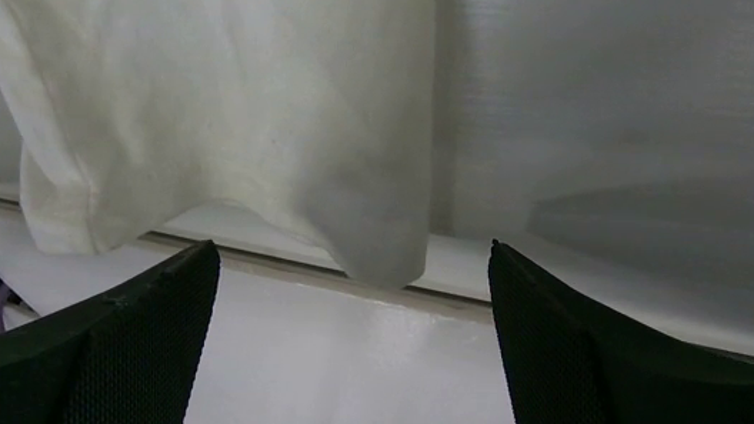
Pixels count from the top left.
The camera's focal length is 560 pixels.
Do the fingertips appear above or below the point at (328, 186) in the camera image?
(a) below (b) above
a
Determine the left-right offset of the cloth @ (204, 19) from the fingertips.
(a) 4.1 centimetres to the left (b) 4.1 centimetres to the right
a
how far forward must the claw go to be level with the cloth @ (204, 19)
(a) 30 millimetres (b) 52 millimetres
b
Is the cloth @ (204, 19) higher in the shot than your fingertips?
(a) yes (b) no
a
